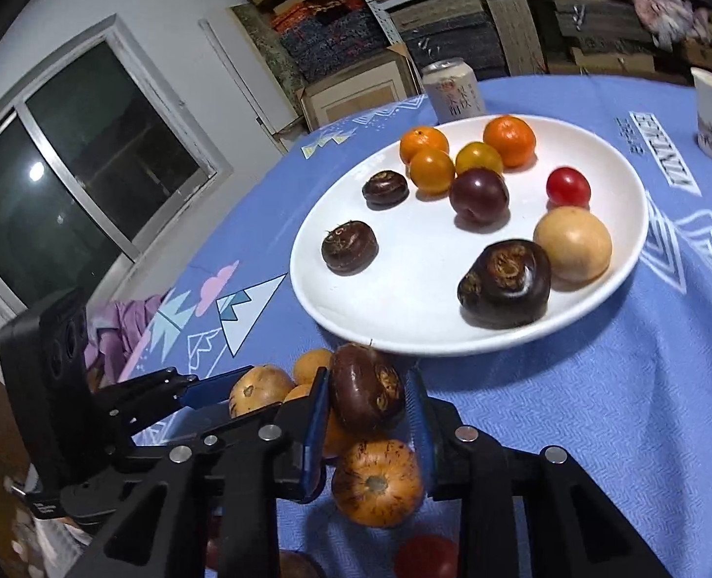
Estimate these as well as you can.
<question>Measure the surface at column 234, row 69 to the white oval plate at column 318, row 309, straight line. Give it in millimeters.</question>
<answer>about 1597 millimeters</answer>
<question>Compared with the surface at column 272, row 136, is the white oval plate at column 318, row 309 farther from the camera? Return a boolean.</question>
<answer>false</answer>
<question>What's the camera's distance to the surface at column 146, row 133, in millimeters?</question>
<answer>about 1018 millimeters</answer>
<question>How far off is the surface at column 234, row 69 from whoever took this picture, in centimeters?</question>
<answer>about 113.6 centimeters</answer>
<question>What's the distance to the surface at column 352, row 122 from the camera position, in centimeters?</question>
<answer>about 55.2 centimeters</answer>
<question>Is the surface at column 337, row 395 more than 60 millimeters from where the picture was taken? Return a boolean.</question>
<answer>true</answer>
